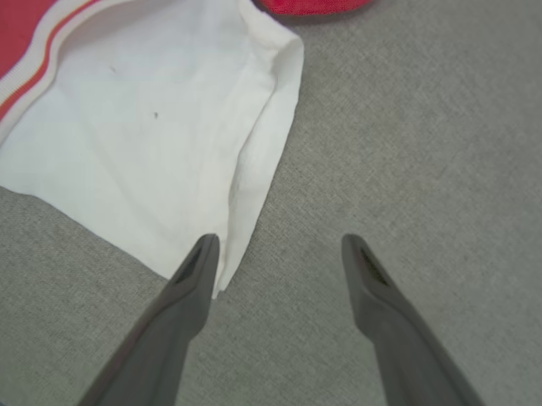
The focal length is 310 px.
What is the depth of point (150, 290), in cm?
15.5
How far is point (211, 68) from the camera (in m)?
0.147
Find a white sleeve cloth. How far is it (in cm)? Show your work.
Position in the image: (143, 146)
Opposite edges: (59, 56), (273, 175)
Span in the image = sqrt((273 - 59)**2 + (175 - 56)**2) = 245 px
Actual span ~ 11.5 cm
Distance from the camera = focal length * actual span / span in the image = 310 * 11.5 / 245 = 14.6 cm
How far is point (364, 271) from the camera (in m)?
0.088
